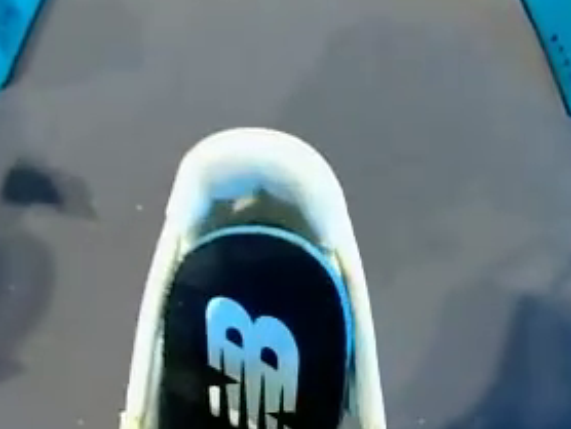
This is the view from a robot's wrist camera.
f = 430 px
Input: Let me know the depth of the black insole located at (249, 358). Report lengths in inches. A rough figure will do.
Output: Looks like 5 inches.
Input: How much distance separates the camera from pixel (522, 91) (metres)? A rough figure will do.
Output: I'd say 0.28 metres.
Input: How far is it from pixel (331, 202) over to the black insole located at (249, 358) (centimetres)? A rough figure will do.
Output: 5 centimetres
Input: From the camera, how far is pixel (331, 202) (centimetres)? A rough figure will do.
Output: Looks like 11 centimetres.
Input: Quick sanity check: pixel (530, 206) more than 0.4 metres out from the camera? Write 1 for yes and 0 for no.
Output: 0
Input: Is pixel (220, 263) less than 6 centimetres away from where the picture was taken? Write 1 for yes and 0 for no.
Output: 0
